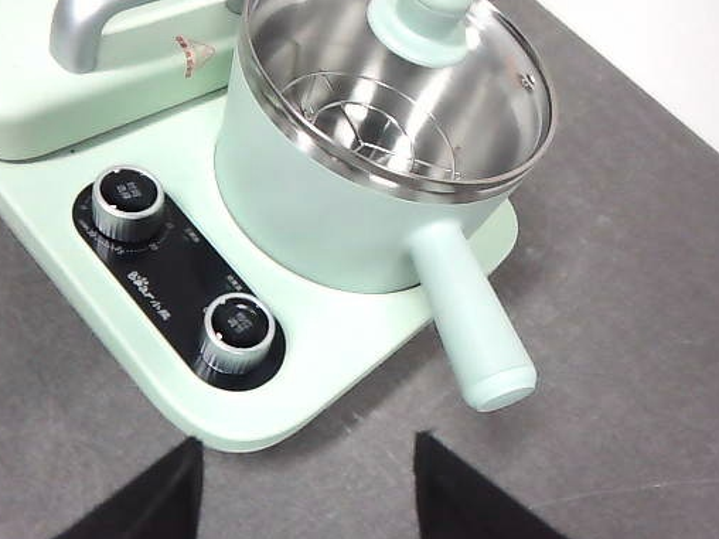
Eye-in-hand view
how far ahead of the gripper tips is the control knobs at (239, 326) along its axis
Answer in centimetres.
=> 16.3 cm
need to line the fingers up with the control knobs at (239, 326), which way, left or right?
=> left
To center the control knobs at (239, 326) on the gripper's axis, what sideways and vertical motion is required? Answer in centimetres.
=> 3.1 cm to the left, 4.3 cm down
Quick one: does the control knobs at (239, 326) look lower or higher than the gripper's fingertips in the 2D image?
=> higher
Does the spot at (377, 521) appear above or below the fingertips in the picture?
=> below
